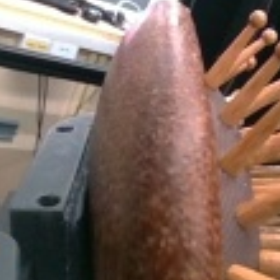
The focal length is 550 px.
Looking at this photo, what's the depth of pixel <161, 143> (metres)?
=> 0.08 meters
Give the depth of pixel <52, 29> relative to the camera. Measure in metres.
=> 1.44 meters
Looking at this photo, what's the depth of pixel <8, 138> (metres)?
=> 1.60 meters
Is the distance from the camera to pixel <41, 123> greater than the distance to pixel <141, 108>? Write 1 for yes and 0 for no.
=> 1
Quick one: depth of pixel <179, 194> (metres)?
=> 0.07 meters
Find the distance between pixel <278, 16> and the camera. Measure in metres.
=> 1.41 meters
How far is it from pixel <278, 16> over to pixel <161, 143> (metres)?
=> 1.41 meters
